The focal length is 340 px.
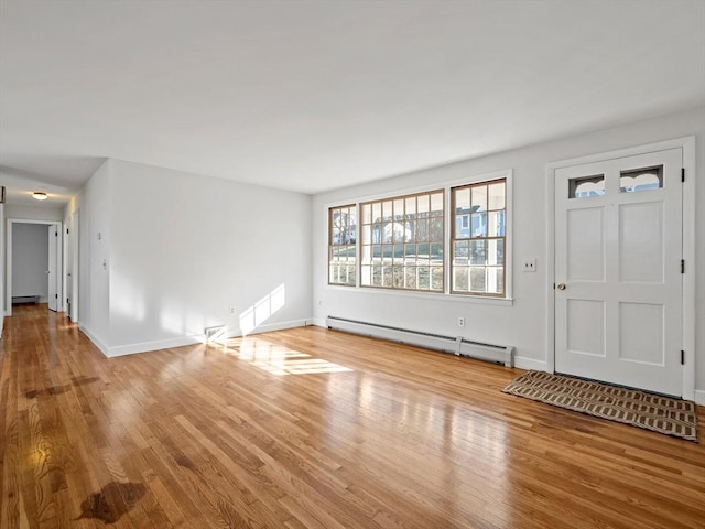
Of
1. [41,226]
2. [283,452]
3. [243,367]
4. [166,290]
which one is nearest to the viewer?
[283,452]

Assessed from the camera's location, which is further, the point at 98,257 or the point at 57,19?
the point at 98,257

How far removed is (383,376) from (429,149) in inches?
107

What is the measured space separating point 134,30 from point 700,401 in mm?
5148

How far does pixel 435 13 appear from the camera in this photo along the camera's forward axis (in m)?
1.87

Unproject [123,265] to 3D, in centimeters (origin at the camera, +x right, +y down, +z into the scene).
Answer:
(-310, 1, 464)

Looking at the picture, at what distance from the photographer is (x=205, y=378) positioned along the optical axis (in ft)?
12.3

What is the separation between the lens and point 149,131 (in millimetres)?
3561

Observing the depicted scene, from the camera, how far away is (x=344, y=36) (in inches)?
81.3

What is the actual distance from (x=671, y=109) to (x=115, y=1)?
4299mm

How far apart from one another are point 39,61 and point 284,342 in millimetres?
4193

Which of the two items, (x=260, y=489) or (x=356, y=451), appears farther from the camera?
(x=356, y=451)

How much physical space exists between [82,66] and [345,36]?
72.5 inches

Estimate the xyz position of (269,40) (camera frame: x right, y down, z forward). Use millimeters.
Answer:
(-507, -1367, 2090)

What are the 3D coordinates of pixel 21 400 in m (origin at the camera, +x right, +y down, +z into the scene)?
(-3.04, 1.25, 3.14)

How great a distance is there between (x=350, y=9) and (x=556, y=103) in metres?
2.06

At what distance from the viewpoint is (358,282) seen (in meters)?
6.04

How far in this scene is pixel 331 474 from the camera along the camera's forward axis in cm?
206

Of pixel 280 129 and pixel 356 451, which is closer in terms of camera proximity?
pixel 356 451

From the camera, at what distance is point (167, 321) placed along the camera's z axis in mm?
5027

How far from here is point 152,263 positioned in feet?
16.0

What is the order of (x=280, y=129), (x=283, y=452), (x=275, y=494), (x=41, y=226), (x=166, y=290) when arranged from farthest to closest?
(x=41, y=226) → (x=166, y=290) → (x=280, y=129) → (x=283, y=452) → (x=275, y=494)

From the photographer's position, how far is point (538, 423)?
2703 mm
